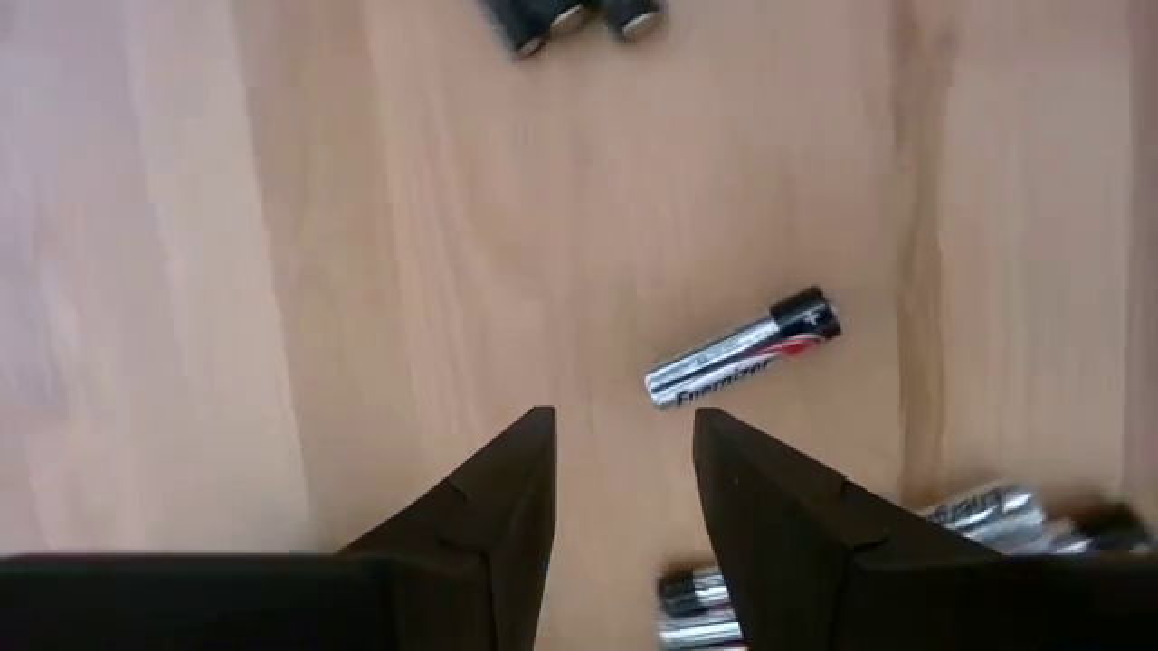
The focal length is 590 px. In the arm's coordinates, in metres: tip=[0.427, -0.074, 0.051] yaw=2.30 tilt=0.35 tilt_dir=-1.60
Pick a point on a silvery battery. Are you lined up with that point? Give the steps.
Silvery battery: pixel (742, 353)
Going straight down, the gripper lands at: (667, 385)
Error right in the image: about 0.019 m
Error up in the image: about 0.009 m
Image right, in the arm's axes = (cos(yaw), sin(yaw)) = (cos(2.30), sin(2.30)) = (-0.666, 0.746)
Image up, in the arm's axes = (-sin(yaw), cos(yaw)) = (-0.746, -0.666)
Move = error right * image right + error up * image up = 0.019 * (-0.666, 0.746) + 0.009 * (-0.746, -0.666) = (-0.019, 0.008) m
New position = tip + move = (0.427, -0.074) + (-0.019, 0.008) = (0.408, -0.066) m
Distance to move = sqrt((-0.019)^2 + 0.008^2) = 0.021 m
Lined up (within 0.02 m)? 0.021 >= 0.02, so no
